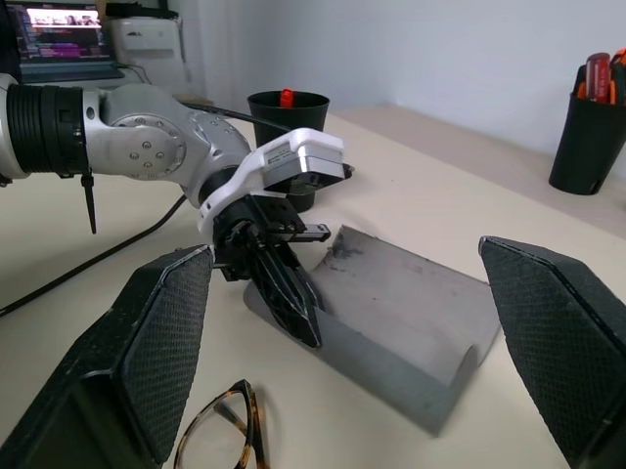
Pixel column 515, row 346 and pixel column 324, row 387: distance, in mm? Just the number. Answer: 168
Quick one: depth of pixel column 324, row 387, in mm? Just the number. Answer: 234
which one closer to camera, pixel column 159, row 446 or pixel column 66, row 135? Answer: pixel column 159, row 446
